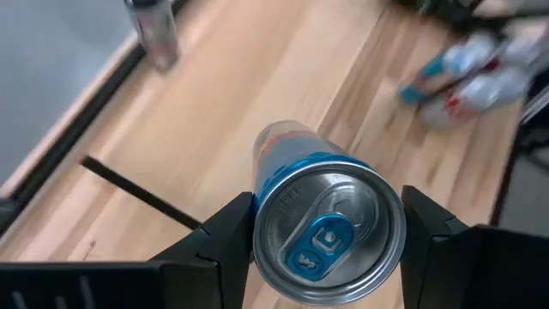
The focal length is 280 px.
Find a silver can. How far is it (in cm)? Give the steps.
Location: (330, 228)
Edges: (257, 212), (403, 214)
Span in pixels = sqrt((403 - 257)^2 + (214 - 212)^2) = 146 px
Actual span: about 4.3 cm
Distance from the camera = focal length * actual span / span in pixels = 280 * 4.3 / 146 = 8.2 cm
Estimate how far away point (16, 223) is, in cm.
40.2
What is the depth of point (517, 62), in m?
0.487
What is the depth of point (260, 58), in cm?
36.8
